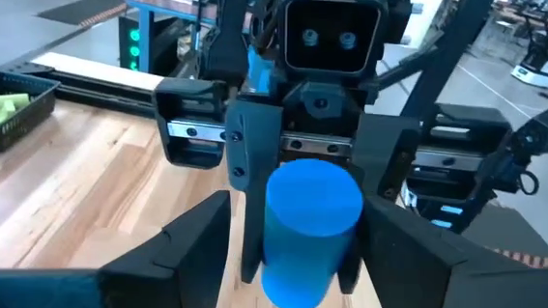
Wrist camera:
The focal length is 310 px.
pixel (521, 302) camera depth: 47 mm
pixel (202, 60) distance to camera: 528 mm
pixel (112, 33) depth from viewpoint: 3135 mm
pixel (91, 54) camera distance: 2659 mm
